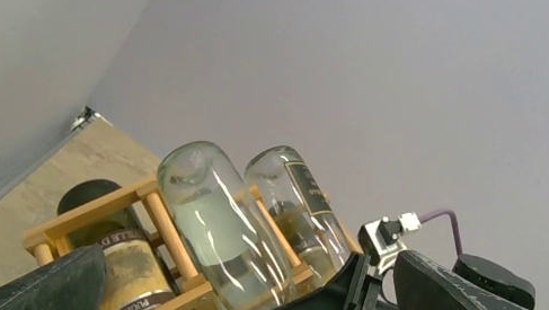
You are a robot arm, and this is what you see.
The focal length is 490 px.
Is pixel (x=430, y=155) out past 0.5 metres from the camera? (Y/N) Y
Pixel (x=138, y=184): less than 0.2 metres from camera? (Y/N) N
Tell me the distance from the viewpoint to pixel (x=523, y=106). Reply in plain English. Maybe 0.872 metres.
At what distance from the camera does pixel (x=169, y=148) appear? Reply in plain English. I'd estimate 0.964 metres.
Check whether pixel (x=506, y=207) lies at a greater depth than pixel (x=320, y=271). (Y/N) Y
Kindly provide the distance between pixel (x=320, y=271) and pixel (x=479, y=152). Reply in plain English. 0.500 metres or so.
